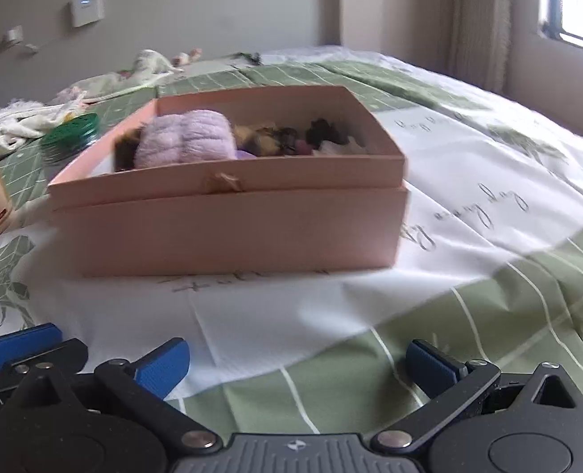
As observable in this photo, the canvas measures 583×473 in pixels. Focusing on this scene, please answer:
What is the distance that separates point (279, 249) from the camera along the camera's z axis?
6.85 inches

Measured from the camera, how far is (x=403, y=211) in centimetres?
16.2

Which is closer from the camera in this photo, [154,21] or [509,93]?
[154,21]

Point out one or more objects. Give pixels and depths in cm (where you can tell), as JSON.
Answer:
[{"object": "pink cardboard box", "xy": [229, 226], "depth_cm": 16.5}, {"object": "green-lidded glass jar", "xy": [69, 134]}]

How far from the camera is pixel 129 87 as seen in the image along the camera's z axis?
29.74 inches

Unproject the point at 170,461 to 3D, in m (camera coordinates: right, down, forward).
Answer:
(-0.023, 0.041, 0.049)

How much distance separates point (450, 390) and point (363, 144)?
7.74 inches

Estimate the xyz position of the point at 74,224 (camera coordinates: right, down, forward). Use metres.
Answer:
(-0.124, -0.009, 0.161)

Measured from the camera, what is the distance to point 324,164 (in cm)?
15.0

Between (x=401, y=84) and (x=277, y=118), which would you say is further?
(x=401, y=84)

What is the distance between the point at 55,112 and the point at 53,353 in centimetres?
65.4

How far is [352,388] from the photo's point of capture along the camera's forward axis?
128 mm

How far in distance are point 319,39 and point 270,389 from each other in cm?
168.1

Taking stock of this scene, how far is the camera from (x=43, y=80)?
1.087 m

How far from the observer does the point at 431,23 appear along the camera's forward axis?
1.479 m

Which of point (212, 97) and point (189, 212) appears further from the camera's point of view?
point (212, 97)

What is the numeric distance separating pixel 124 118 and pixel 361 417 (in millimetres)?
577

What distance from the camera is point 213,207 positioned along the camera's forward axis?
159mm
